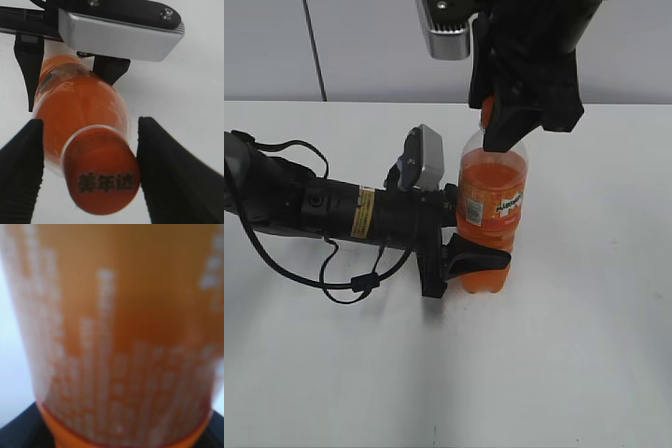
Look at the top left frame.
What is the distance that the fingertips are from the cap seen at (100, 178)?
I'd put it at 2.1 cm.
